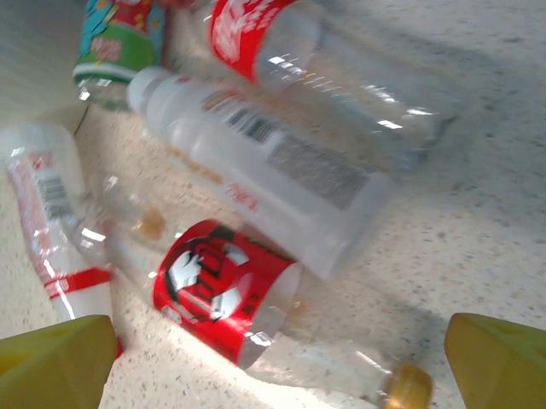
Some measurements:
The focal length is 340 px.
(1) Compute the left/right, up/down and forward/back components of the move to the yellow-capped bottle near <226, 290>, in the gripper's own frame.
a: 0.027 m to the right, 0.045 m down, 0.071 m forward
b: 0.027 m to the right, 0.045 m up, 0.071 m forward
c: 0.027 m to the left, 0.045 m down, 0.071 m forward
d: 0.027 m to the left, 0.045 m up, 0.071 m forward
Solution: c
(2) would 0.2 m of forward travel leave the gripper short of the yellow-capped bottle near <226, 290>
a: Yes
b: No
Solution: b
